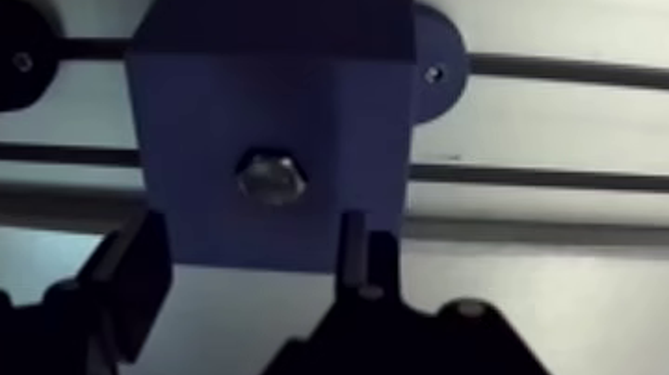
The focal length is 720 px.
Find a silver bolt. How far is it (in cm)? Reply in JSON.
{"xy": [272, 181], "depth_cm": 19.2}
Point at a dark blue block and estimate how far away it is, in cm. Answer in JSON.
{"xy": [272, 58], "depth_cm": 17.3}
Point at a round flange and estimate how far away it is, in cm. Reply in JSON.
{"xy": [441, 43], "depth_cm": 23.6}
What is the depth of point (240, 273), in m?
0.30
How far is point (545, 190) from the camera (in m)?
0.28
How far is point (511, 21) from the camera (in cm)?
24.0
